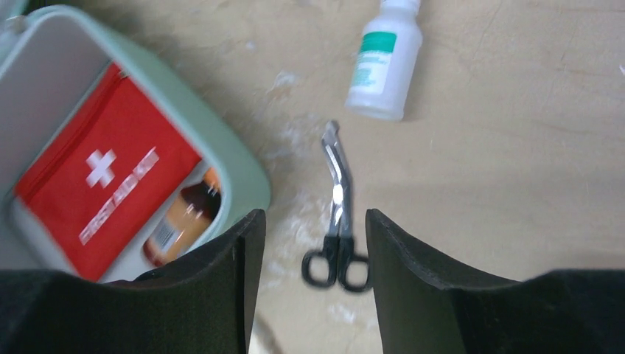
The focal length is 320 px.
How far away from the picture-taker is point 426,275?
0.241 ft

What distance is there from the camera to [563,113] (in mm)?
241

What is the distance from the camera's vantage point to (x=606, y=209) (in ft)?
0.772

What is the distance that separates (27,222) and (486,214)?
44.6 cm

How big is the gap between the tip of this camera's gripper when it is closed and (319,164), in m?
0.133

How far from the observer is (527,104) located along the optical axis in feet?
0.807

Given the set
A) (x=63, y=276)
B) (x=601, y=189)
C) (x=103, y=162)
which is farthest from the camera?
(x=103, y=162)

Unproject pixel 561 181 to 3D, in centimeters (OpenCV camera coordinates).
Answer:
(18.5, 0.0, 24.1)

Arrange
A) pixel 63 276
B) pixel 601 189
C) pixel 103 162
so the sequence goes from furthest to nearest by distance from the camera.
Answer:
pixel 103 162 > pixel 601 189 > pixel 63 276

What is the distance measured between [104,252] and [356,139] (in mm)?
254

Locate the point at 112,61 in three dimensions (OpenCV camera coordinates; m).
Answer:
(-0.198, -0.116, 0.304)

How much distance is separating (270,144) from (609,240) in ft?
0.905

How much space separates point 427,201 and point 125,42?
27.9 cm

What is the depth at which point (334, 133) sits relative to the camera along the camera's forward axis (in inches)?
10.80

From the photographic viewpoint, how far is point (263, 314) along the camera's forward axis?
0.952ft

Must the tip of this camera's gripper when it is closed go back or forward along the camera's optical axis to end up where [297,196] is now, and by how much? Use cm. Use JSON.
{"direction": "forward", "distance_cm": 13.4}

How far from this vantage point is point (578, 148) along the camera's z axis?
23.9 cm

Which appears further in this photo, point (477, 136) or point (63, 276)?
point (477, 136)

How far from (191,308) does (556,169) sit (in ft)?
0.903

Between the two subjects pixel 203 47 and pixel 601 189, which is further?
pixel 203 47

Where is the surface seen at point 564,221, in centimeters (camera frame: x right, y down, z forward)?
(18.7, 3.0, 24.1)

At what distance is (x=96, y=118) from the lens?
0.296m

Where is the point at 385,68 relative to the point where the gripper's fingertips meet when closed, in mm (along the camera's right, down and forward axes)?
(49, -95, 74)

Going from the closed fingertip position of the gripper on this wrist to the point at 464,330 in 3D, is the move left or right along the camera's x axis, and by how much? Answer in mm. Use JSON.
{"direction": "right", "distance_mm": 28}

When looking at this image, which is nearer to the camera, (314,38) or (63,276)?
(63,276)

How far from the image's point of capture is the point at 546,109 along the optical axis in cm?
24.3

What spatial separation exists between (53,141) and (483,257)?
0.415m
